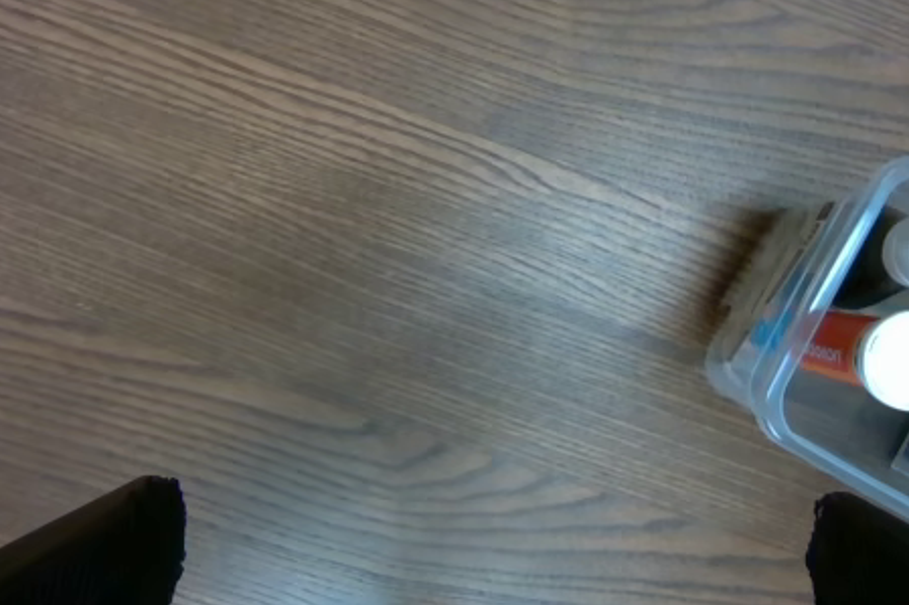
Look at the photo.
Is the gap between the fingertips and the white cap at x=907, y=355 smaller than 29 centimeters?

yes

Is the gap between the fingertips and the container at x=881, y=446 smaller than 16 centimeters?

no

